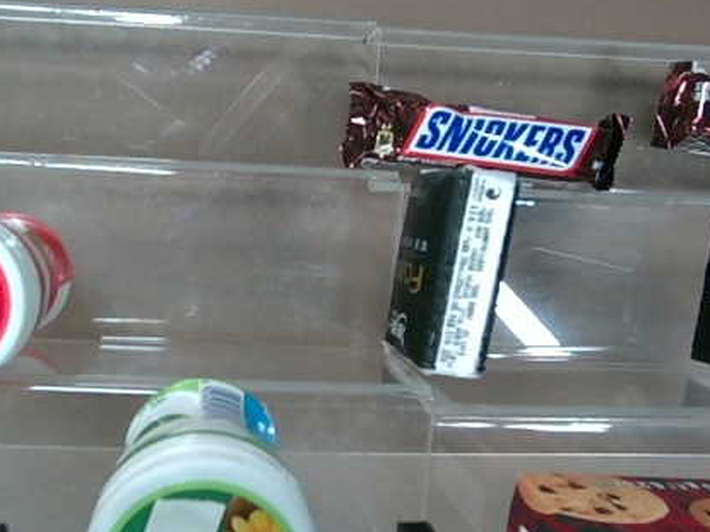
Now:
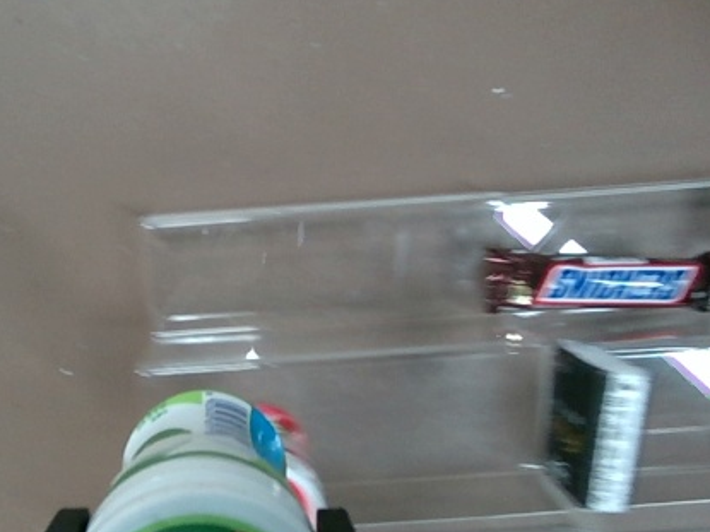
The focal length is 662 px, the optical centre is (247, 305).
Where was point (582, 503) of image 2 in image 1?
[423, 364]
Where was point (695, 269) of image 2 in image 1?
[593, 131]
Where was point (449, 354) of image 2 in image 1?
[296, 228]
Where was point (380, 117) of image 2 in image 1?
out of view
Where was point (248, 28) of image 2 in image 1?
out of view
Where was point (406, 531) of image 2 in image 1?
hidden
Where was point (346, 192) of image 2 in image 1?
[186, 1]
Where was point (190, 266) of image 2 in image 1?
out of view
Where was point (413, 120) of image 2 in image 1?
out of view
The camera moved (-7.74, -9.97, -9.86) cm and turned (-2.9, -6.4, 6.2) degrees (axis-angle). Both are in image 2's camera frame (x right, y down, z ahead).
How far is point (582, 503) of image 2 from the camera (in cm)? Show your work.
Same point in image 1: (423, 364)
Lens distortion: small
Without the rotation = (423, 364) rotated by (2.9, 6.4, -6.2) degrees = (508, 308)
Disparity in y = 308 − 503 = -195 px
Pixels from centre = 308 − 305 = 3 px
Depth = (focal length × move down − pixels from centre × move ahead) / disparity = (662 × (-9.97) − 3 × (-9.86)) / (-195) = (-6600.14 − (-29.58)) / (-195) = -6570.56 / (-195) = 33.7 cm
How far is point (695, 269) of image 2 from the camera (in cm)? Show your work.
Same point in image 1: (593, 131)
Lens distortion: small
Without the rotation = (593, 131) rotated by (2.9, 6.4, -6.2) degrees = (675, 38)
Disparity in y = 38 − 269 = -231 px
Pixels from centre = 38 − 305 = -267 px
Depth = (focal length × move down − pixels from centre × move ahead) / disparity = (662 × (-9.97) − (-267) × (-9.86)) / (-231) = (-6600.14 − 2632.62) / (-231) = -9232.76 / (-231) = 40.0 cm
